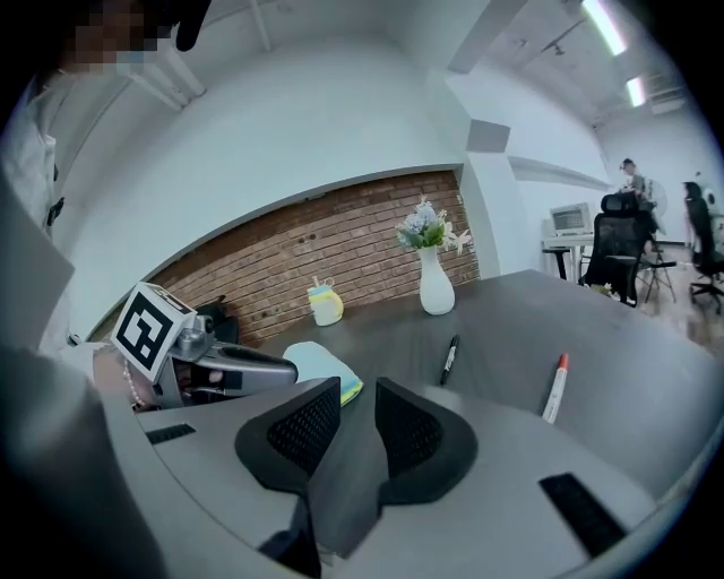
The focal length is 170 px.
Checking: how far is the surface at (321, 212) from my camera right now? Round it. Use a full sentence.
Along the camera's viewing axis, the surface at (321, 212) is 97 cm out.
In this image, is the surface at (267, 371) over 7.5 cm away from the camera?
yes
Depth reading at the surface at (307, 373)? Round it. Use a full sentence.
The photo places the surface at (307, 373) at a depth of 32 cm.
